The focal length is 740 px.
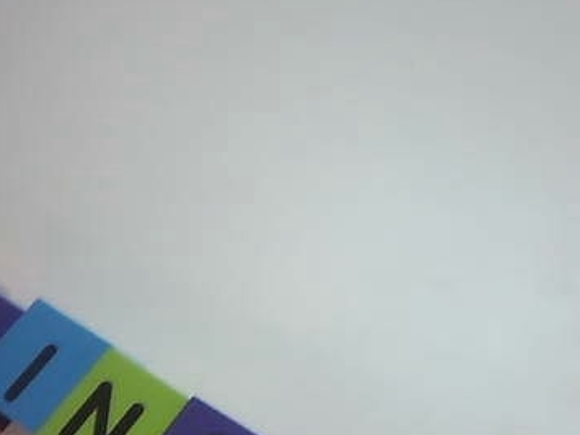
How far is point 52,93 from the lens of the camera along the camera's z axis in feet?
1.709

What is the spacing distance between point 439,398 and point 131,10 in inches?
14.40

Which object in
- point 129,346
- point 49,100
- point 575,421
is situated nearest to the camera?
point 575,421

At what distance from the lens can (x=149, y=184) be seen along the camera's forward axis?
1.508ft

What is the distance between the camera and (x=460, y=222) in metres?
0.405

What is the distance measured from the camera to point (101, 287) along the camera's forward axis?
0.422 m

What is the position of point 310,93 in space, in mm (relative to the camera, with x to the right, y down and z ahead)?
(13, -79, 479)

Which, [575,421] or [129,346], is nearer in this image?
[575,421]

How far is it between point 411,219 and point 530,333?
9.2 cm

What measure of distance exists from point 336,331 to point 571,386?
0.384ft

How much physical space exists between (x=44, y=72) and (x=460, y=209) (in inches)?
12.16

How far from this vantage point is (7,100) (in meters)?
0.524

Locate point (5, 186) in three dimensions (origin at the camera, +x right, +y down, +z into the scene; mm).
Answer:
(-180, -19, 480)

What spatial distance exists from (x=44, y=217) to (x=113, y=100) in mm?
97

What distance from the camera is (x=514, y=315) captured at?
14.50 inches

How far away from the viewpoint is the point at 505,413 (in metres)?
0.341

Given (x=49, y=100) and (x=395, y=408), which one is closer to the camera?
(x=395, y=408)

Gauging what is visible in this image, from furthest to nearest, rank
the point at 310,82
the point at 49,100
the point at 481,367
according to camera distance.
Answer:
the point at 49,100
the point at 310,82
the point at 481,367

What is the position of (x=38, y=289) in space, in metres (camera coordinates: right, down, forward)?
(-0.144, 0.041, 0.429)

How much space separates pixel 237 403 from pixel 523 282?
0.523 feet

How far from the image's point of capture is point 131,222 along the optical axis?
0.445m

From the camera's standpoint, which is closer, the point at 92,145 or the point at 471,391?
the point at 471,391

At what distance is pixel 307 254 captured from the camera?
41.0 cm
